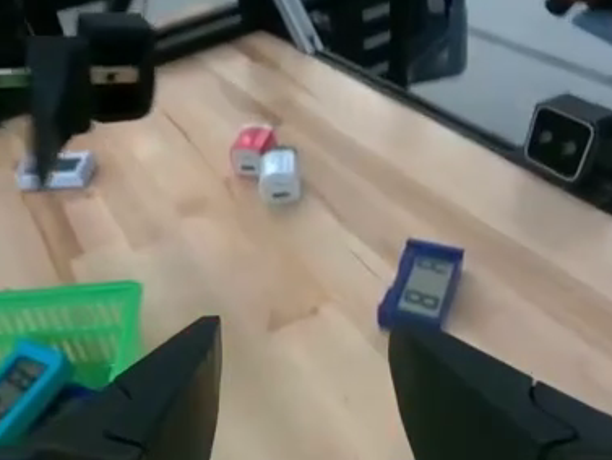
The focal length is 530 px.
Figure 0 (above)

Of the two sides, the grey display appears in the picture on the right.
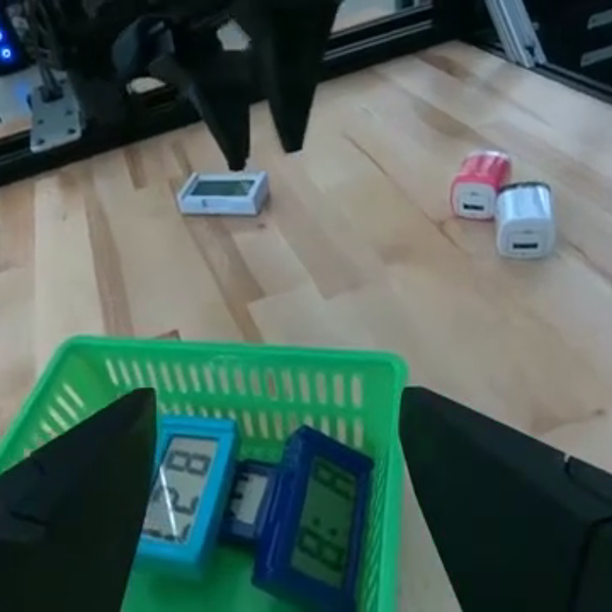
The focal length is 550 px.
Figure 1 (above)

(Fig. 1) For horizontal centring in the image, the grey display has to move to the right.
